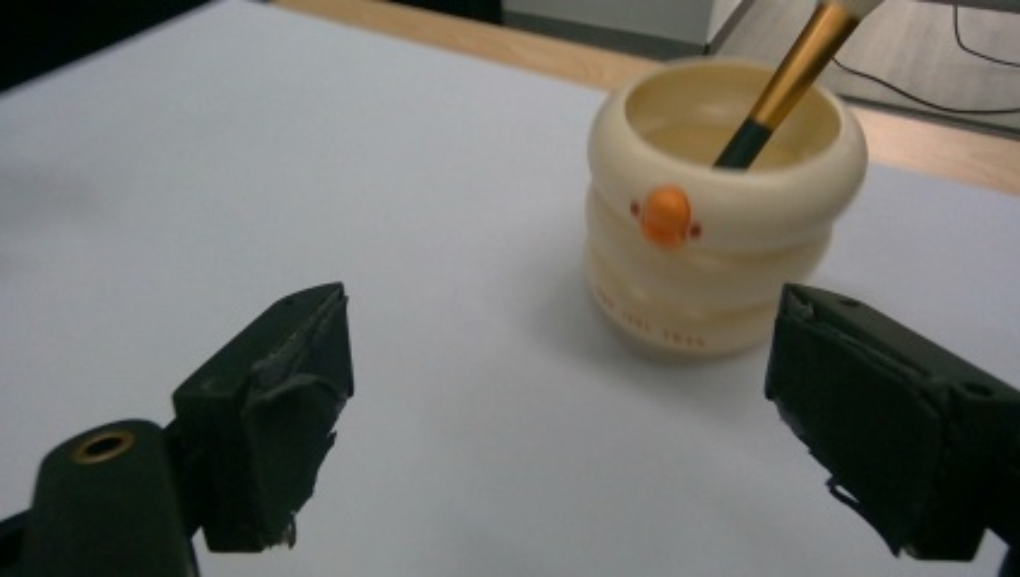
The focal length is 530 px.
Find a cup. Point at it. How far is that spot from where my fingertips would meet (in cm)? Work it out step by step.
Where the fingertips would meet: pixel (550, 318), depth ≈ 11.2 cm
Cup: pixel (722, 241), depth ≈ 18.2 cm
Ahead = object depth - fingertip depth = 18.2 - 11.2 = 7.0 cm
Right of the fingertips ≈ 6.6 cm
Down from the fingertips ≈ -2.3 cm
Distance = sqrt(ahead^2 + right^2 + down^2) = sqrt(7.0^2 + 6.6^2 + (-2.3)^2) = 9.9 cm
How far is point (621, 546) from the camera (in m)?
0.19
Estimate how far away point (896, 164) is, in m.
0.35
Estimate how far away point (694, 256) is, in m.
0.20
